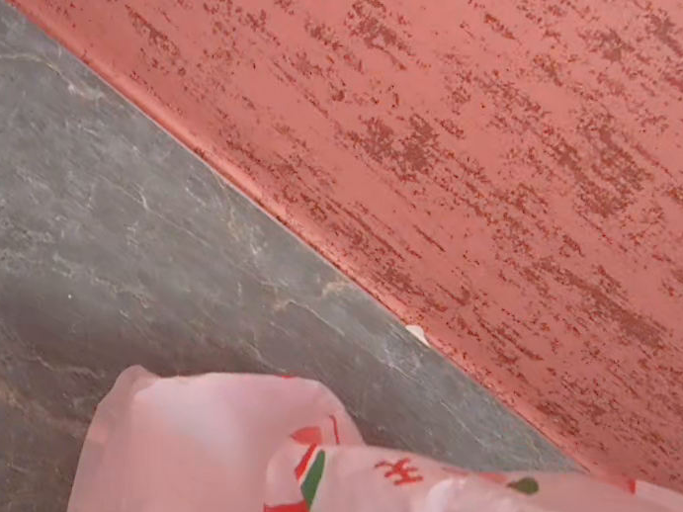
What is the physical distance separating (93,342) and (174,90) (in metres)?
0.270

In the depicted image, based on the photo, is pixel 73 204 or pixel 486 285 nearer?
pixel 73 204

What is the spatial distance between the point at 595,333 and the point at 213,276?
353mm

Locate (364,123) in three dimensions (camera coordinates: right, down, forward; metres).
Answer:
(0.012, -0.104, 0.599)

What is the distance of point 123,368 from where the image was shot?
0.420 meters

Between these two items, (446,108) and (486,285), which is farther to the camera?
(486,285)

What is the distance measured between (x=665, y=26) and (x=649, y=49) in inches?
0.62

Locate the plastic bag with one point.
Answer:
(209,498)

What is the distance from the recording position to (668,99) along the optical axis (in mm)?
565

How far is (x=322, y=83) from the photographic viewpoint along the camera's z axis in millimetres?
583

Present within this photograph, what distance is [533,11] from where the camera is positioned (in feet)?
1.763

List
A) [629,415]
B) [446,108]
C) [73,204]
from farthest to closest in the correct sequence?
[629,415] > [446,108] > [73,204]

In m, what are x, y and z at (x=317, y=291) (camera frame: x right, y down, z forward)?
(-0.027, 0.030, 0.616)

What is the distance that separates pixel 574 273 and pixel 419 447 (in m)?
0.194

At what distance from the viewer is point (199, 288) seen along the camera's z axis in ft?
1.679

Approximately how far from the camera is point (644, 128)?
22.82 inches

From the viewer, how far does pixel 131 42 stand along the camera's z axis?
22.72 inches

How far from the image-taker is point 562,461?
734 mm
